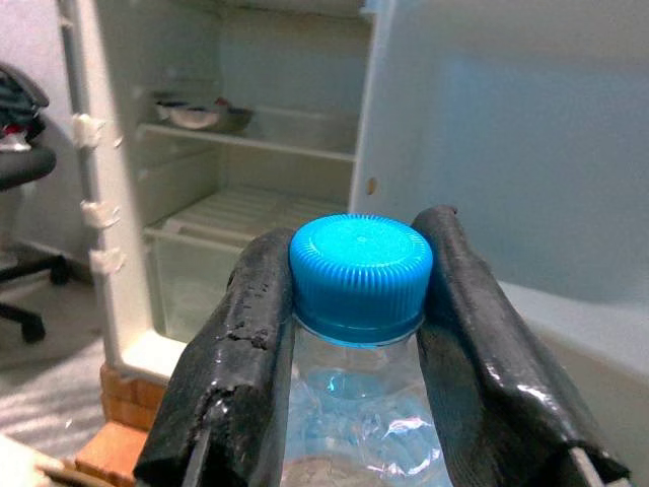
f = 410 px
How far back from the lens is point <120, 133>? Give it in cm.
62 cm
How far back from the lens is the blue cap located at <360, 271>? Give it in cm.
7 cm
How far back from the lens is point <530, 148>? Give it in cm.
32 cm
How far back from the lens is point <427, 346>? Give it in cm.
8 cm
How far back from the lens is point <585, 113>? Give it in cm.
29 cm
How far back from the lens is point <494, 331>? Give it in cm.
6 cm
